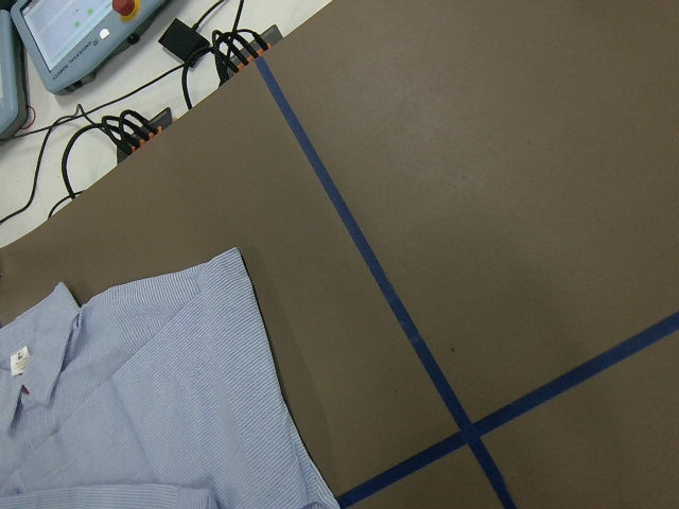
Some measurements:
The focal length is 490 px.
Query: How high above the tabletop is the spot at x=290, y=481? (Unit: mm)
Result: 20 mm
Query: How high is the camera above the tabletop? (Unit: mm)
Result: 388 mm
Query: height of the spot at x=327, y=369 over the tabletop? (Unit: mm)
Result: 0 mm
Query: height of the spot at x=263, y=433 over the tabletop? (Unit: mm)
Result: 23 mm
